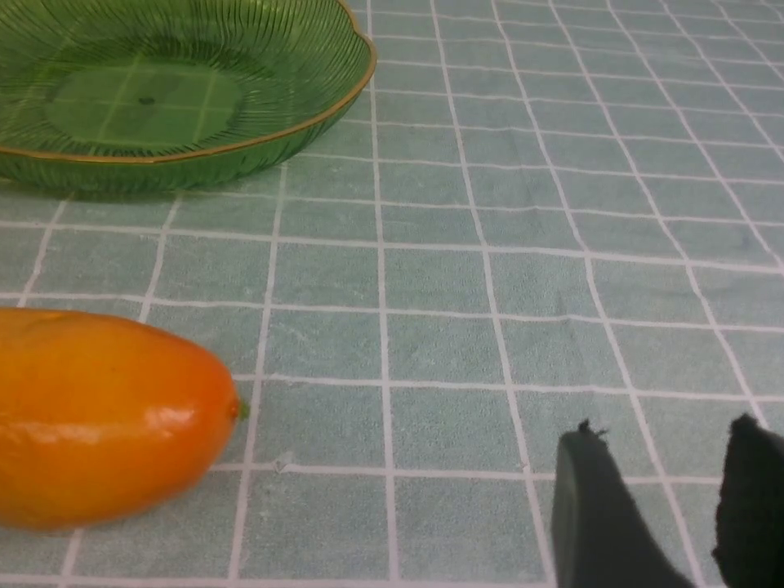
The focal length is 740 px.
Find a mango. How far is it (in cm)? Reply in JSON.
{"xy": [27, 412], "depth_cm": 19.0}
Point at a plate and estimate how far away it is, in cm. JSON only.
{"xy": [124, 164], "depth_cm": 31.0}
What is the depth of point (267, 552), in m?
0.22
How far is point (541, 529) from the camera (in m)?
0.24
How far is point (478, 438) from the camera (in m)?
0.26
